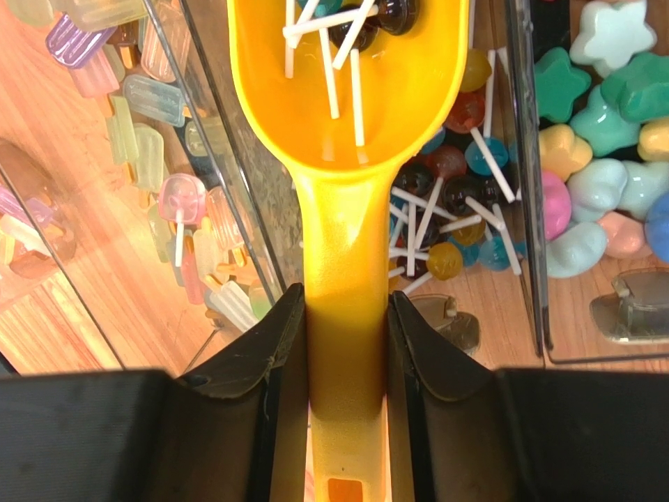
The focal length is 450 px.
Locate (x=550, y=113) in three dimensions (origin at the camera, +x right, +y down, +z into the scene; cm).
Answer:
(7.3, -4.6, 14.7)

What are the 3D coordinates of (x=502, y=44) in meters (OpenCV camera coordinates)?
(0.057, -0.070, 0.149)

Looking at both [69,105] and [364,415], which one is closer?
[364,415]

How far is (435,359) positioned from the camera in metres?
0.087

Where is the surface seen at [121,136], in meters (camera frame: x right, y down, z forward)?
(-0.092, -0.049, 0.197)

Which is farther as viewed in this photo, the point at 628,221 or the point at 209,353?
the point at 209,353

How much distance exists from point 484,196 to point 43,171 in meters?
0.207

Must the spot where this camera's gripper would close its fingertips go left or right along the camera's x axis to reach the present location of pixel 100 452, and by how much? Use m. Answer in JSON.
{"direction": "left", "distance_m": 0.022}

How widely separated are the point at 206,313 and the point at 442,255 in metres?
0.134

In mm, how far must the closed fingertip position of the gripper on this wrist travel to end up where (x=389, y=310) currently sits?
26

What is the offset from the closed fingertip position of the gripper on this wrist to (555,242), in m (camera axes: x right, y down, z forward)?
(0.072, -0.019, 0.004)

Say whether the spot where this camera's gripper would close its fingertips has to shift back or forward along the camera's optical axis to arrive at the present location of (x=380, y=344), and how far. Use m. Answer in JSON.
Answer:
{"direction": "back", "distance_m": 0.028}

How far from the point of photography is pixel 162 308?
25.1 cm

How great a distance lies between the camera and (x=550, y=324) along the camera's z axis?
0.668ft

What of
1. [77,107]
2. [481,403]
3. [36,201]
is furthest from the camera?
[36,201]

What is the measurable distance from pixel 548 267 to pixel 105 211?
8.01 inches

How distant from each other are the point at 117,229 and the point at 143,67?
3.30 inches

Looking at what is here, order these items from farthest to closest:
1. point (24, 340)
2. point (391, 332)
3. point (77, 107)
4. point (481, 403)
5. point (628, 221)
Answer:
point (24, 340) > point (77, 107) > point (628, 221) > point (391, 332) > point (481, 403)

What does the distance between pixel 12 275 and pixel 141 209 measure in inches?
3.80

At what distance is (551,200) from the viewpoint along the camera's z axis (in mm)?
148

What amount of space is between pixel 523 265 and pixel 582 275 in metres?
0.032

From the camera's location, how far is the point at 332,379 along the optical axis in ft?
0.398

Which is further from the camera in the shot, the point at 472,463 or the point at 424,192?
the point at 424,192

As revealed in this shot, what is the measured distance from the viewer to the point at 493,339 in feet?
0.704

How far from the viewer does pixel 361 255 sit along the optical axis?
0.113 meters

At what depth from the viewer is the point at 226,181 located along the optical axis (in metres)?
0.204

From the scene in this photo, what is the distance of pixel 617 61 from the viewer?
0.440ft
